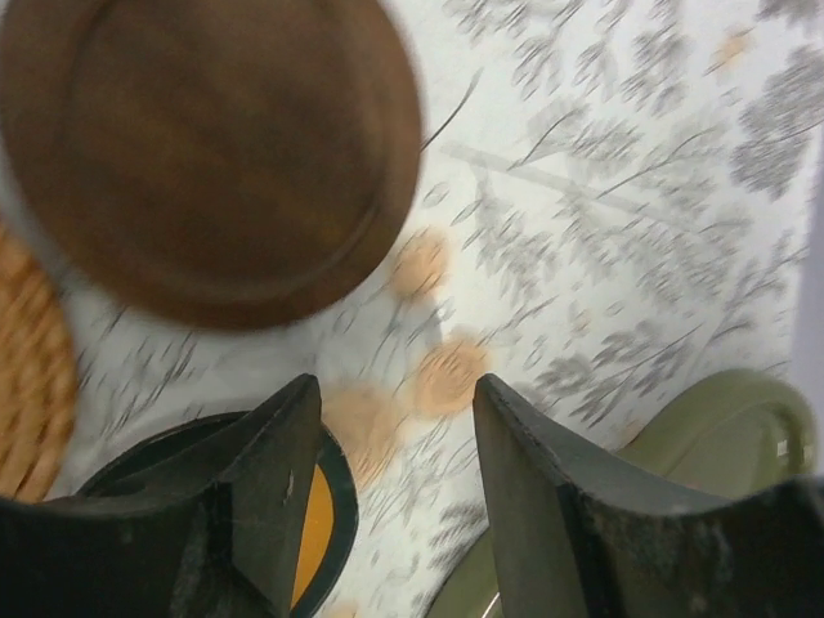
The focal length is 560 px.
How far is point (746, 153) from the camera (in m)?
0.217
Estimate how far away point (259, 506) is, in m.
0.090
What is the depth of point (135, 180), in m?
0.112
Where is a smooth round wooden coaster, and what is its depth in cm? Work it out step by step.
Pixel: (213, 125)
Opposite edges: (10, 164), (417, 164)
Size in pixels = 417 − 10 = 407 px
Actual size ≈ 8.7 cm
Distance = focal length × actual size ÷ size in pixels = 560 × 8.7 ÷ 407 = 12.0 cm
